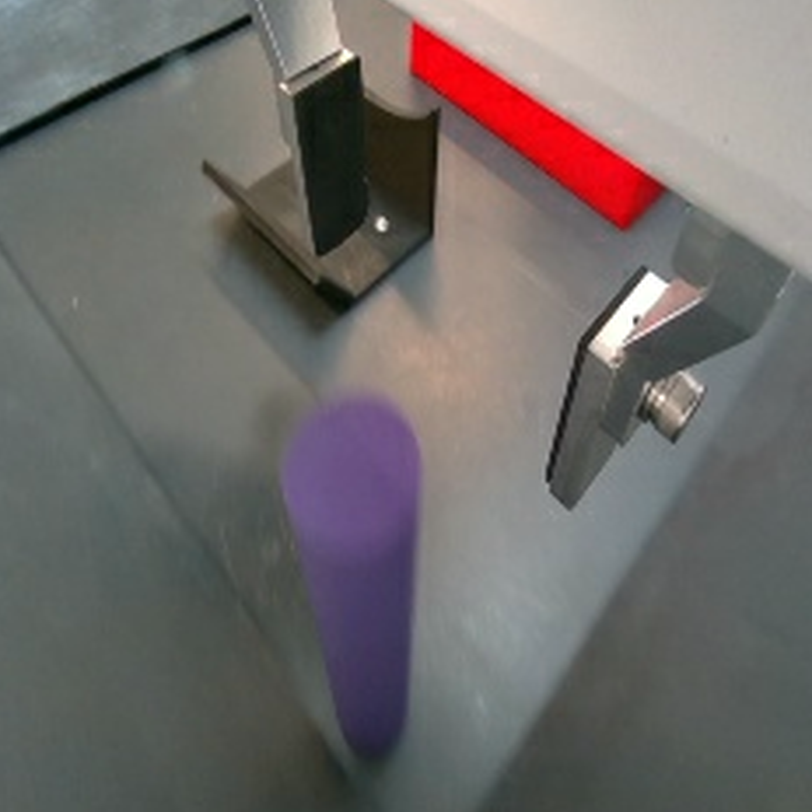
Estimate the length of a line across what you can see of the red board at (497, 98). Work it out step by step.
Actual span ≈ 22.5 cm
Edges: (415, 37), (644, 209)
Span in the image = √((644 - 415)² + (209 - 37)²) = 286 px
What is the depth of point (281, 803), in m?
0.20
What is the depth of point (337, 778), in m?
0.22
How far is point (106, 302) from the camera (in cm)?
35.5
